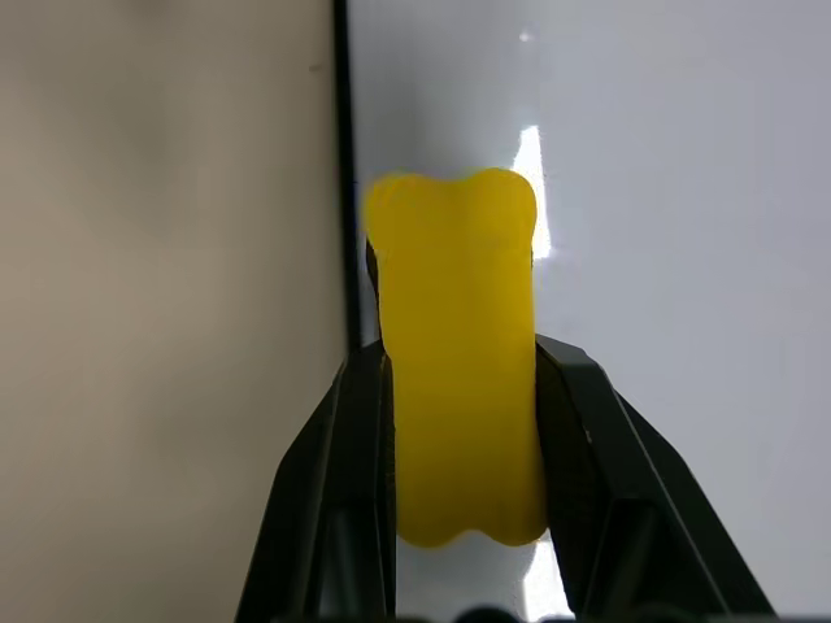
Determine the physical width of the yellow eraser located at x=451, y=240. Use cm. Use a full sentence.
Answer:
In reality, the yellow eraser located at x=451, y=240 is 2.4 cm wide.
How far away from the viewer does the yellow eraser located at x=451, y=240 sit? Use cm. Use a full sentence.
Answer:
Seen from the camera, the yellow eraser located at x=451, y=240 lies at a depth of 9.0 cm.
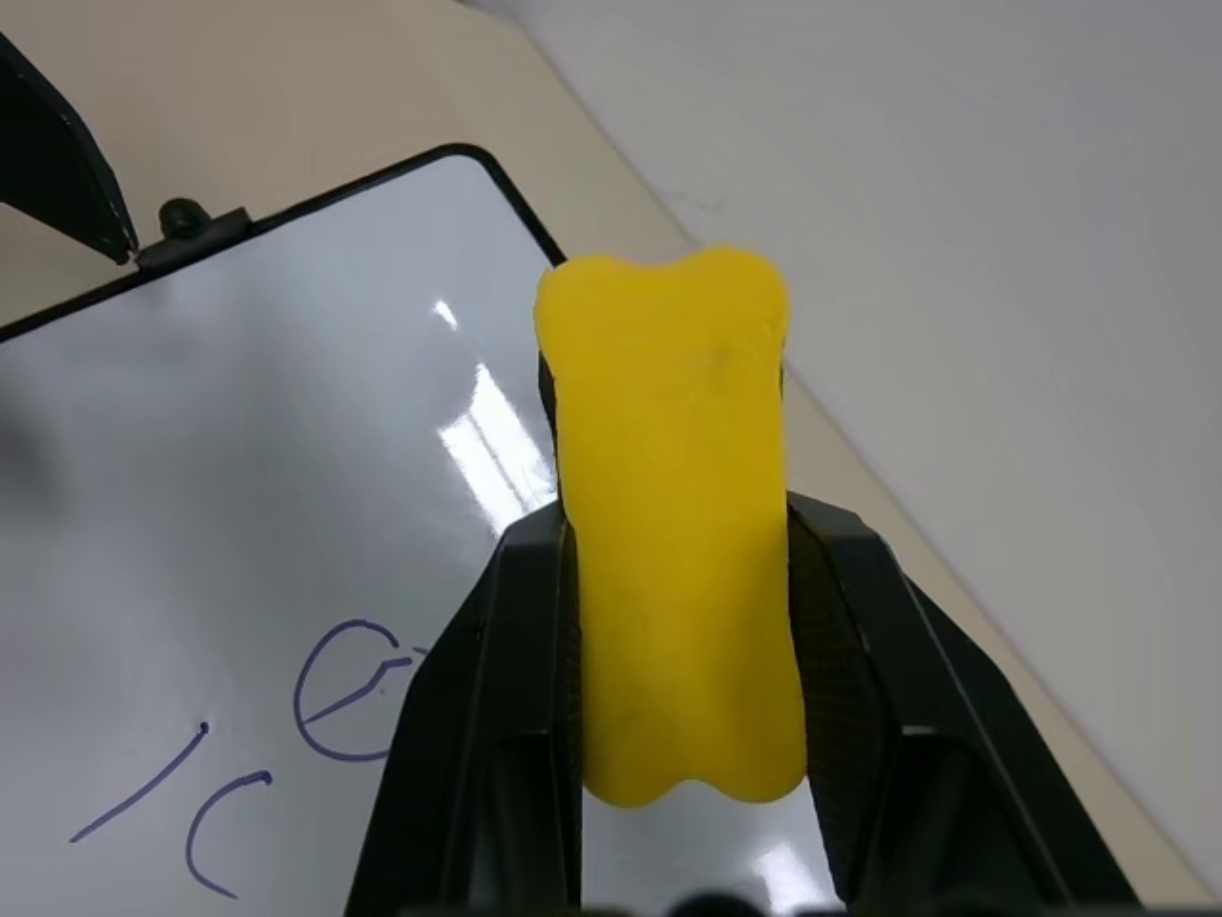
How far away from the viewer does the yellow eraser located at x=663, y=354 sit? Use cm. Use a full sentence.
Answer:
Seen from the camera, the yellow eraser located at x=663, y=354 lies at a depth of 9.4 cm.
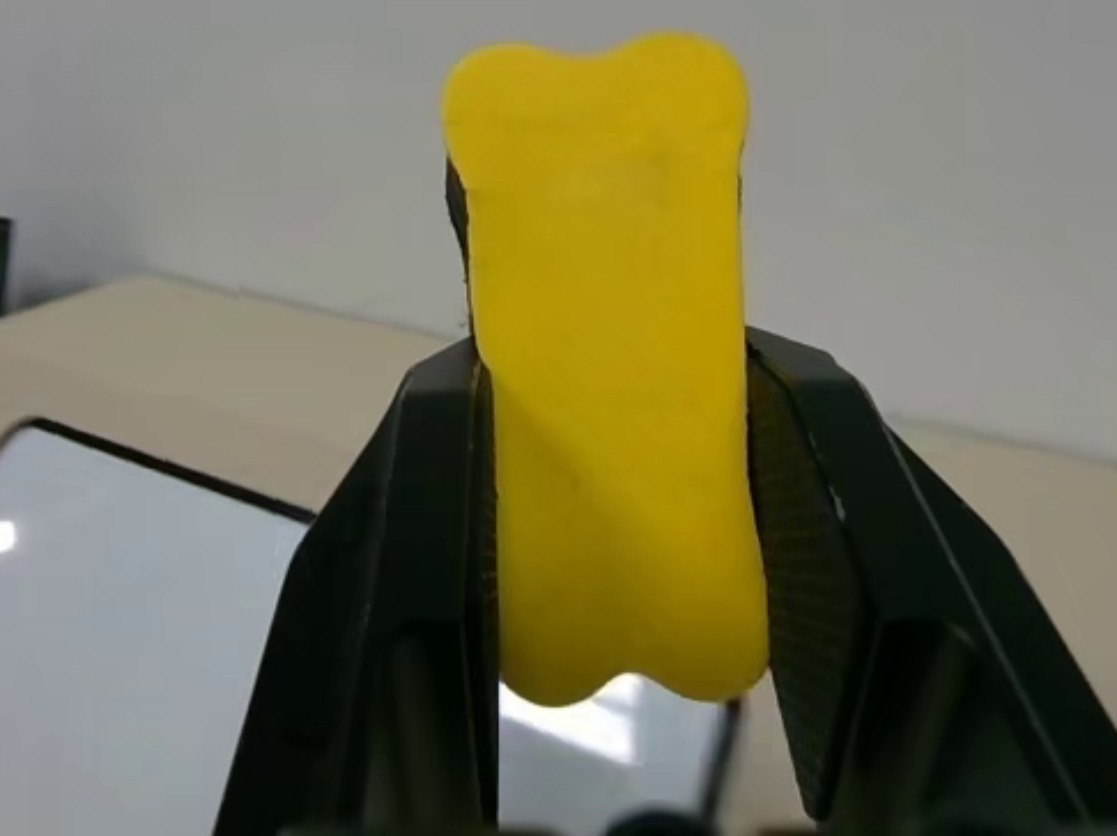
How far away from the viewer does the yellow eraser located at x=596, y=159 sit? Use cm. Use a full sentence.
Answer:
Seen from the camera, the yellow eraser located at x=596, y=159 lies at a depth of 9.2 cm.
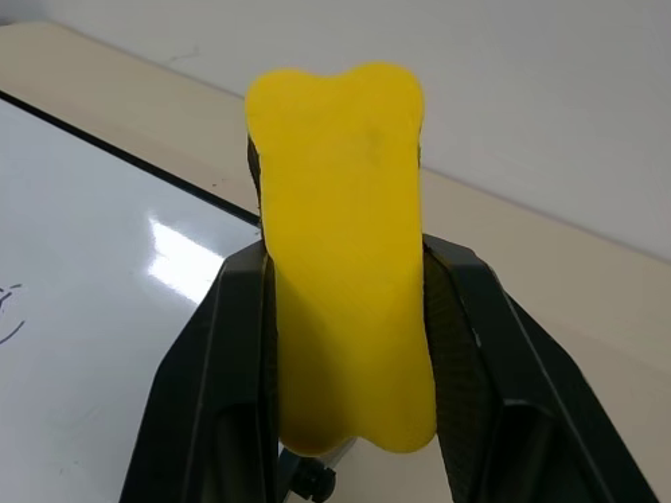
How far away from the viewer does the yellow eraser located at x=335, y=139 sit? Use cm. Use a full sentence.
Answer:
Seen from the camera, the yellow eraser located at x=335, y=139 lies at a depth of 9.3 cm.
